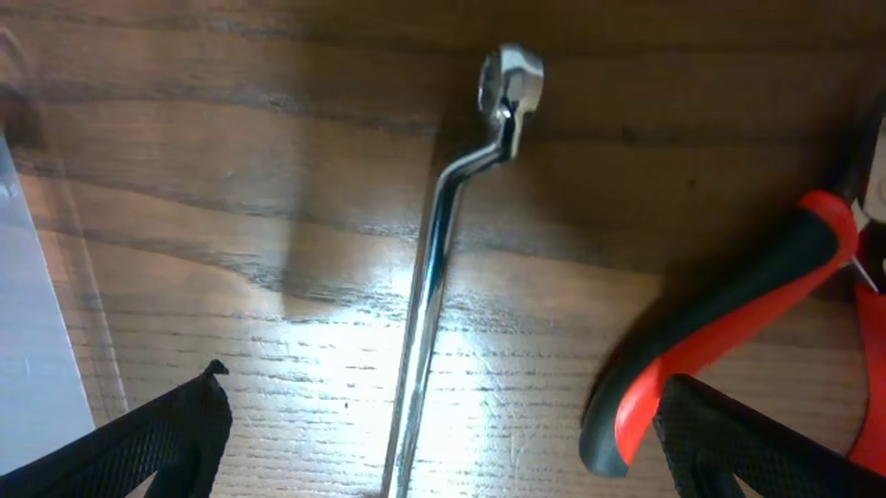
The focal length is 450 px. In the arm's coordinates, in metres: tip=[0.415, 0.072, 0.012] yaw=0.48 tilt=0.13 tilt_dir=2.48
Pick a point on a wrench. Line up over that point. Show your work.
Wrench: pixel (450, 220)
Where the gripper would land: (443, 352)
Gap right in the image ≈ 0.001 m
Gap up in the image ≈ 0.035 m
Image right, in the arm's axes = (cos(yaw), sin(yaw)) = (cos(0.48), sin(0.48)) = (0.887, 0.462)
Image up, in the arm's axes = (-sin(yaw), cos(yaw)) = (-0.462, 0.887)
Move = gap right × image right + gap up × image up = 0.001 × (0.887, 0.462) + 0.035 × (-0.462, 0.887) = (-0.015, 0.032) m
New position = tip + move = (0.415, 0.072) + (-0.015, 0.032) = (0.400, 0.104) m
Length of the move = √((-0.015)² + 0.032²) = 0.035 m
Already lined up (within 0.02 m)? 0.035 ≥ 0.02, so no
